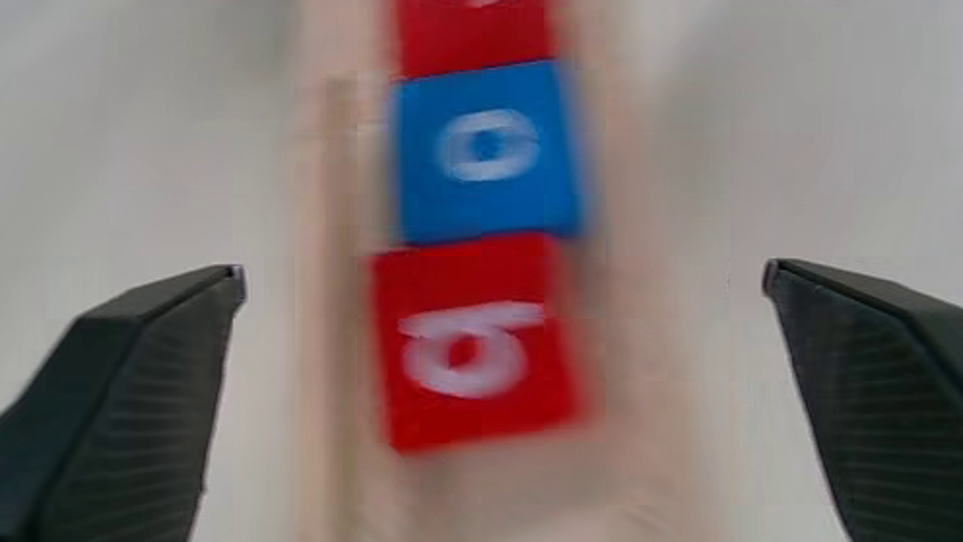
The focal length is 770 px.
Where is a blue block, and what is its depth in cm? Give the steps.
Pixel: (484, 136)
Opposite edges: (396, 166), (575, 146)
Size in pixels = sqrt((575 - 396)^2 + (166 - 146)^2) = 180 px
True size: about 3.0 cm
Depth = focal length * true size / size in pixels = 770 * 3.0 / 180 = 12.8 cm
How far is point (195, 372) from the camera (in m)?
0.09
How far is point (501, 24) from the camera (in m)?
0.14
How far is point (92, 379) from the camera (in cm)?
6.6
